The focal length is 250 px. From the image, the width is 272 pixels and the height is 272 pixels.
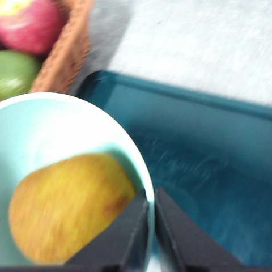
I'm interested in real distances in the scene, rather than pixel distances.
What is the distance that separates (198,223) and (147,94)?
13.9 cm

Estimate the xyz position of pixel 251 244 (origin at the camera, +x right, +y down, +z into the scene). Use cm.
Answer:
(9.3, 8.8, 20.3)

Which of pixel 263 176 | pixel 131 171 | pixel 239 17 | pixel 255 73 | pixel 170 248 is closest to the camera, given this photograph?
pixel 170 248

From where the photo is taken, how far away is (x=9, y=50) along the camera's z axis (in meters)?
0.28

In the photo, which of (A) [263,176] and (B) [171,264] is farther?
(A) [263,176]

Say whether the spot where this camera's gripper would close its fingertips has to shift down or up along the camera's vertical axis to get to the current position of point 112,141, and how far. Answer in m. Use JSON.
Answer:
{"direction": "up", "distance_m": 0.026}

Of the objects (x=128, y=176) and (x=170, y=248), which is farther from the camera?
(x=128, y=176)

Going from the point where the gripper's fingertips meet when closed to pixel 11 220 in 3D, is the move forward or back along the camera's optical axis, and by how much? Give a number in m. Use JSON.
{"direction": "forward", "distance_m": 0.020}

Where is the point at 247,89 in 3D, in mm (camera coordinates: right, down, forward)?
(110, -46, 247)

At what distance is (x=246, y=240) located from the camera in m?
0.20

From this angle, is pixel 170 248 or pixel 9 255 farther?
pixel 9 255

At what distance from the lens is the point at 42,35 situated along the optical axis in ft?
0.89

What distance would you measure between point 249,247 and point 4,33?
30.2 cm

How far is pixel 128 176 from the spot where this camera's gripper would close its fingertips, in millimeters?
27

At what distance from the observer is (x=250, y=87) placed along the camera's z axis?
24.7 cm

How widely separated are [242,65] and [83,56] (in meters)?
0.18

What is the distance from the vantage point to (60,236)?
12.6cm

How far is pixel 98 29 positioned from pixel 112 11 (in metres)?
0.03

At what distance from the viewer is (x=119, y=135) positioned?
0.12m

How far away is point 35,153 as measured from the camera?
0.17 metres

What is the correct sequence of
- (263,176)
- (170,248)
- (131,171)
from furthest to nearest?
(263,176), (131,171), (170,248)

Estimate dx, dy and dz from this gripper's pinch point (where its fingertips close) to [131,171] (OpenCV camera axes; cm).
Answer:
(-1.1, -0.9, 2.0)

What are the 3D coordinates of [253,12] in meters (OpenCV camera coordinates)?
(0.128, -0.134, 0.272)

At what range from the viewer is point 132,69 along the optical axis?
294 mm

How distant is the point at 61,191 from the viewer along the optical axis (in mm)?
129

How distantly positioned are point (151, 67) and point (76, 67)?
0.09m

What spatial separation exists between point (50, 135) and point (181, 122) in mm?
134
